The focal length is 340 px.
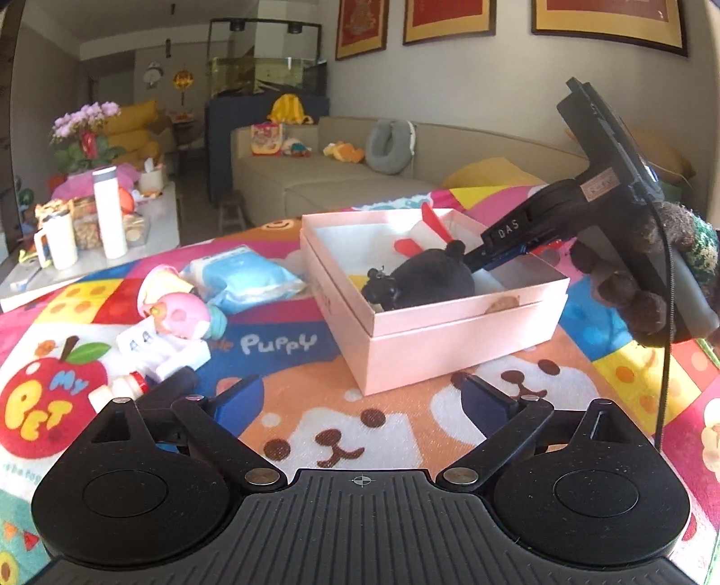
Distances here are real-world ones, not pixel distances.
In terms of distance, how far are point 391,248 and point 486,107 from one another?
1.309 meters

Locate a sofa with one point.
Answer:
[360, 180]

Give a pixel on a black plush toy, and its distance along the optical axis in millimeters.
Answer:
(428, 279), 249 millimeters

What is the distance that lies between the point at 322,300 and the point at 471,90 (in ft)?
5.019

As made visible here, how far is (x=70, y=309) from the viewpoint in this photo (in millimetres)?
266

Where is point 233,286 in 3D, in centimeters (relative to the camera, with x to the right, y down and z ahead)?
(-10.2, -0.8, 25.7)

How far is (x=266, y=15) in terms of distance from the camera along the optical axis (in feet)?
9.150

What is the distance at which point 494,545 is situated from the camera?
0.040 m

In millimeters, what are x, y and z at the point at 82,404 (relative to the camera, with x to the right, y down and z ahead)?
(-205, 79, 175)

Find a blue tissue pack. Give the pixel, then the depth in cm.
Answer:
(245, 281), 26.4 cm

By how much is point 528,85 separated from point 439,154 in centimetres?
51.6

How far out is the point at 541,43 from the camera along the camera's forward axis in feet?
3.053

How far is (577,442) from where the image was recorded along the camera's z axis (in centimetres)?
6.4

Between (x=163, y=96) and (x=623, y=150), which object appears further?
(x=163, y=96)

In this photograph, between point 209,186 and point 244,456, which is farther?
point 209,186

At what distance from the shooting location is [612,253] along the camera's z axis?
171 millimetres

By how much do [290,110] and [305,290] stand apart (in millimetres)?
2330

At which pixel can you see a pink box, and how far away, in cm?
(450,342), 22.7 cm

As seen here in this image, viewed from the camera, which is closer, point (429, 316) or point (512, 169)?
point (429, 316)

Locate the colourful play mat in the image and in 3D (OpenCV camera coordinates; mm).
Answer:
(338, 432), at (-14, 83, 194)

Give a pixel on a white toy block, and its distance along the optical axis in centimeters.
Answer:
(167,351), 22.5 centimeters

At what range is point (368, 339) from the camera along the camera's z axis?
0.660ft

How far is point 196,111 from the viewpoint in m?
3.799
